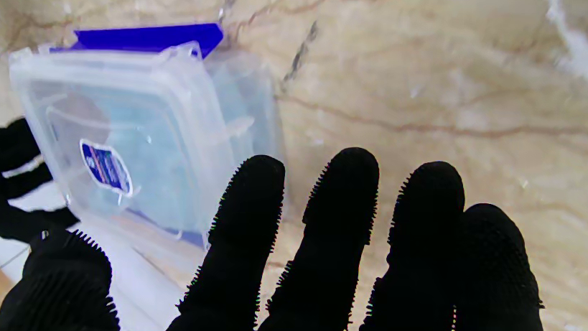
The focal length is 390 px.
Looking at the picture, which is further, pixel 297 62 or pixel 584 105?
pixel 297 62

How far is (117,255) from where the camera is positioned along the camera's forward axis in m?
0.491

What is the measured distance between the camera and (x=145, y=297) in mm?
459

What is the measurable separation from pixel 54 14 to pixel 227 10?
21.5 centimetres

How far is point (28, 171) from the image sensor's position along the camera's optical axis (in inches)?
12.37

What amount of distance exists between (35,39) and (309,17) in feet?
1.086

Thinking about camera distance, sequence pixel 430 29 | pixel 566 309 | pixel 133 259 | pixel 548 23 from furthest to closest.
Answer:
1. pixel 133 259
2. pixel 566 309
3. pixel 430 29
4. pixel 548 23

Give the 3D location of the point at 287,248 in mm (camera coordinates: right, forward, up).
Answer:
(-6, 299, -64)

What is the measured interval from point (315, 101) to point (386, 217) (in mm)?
79

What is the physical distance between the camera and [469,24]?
0.165 meters

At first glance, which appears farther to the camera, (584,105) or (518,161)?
(518,161)

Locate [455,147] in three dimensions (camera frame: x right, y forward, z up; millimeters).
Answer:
(75, 191, 8)

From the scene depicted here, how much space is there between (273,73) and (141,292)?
0.357 m

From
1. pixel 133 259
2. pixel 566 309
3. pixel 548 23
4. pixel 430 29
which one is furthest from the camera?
pixel 133 259

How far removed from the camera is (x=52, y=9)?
1.117ft

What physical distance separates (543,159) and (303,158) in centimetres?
12.4

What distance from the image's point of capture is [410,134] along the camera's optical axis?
20.1cm

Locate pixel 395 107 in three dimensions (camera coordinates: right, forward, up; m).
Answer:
(0.049, 0.199, 0.028)

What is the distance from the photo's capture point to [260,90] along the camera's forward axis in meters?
0.232

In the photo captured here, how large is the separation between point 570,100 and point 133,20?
26.6cm

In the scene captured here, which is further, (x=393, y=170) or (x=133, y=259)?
(x=133, y=259)

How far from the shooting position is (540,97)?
16.2 centimetres

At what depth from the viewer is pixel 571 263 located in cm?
18.4
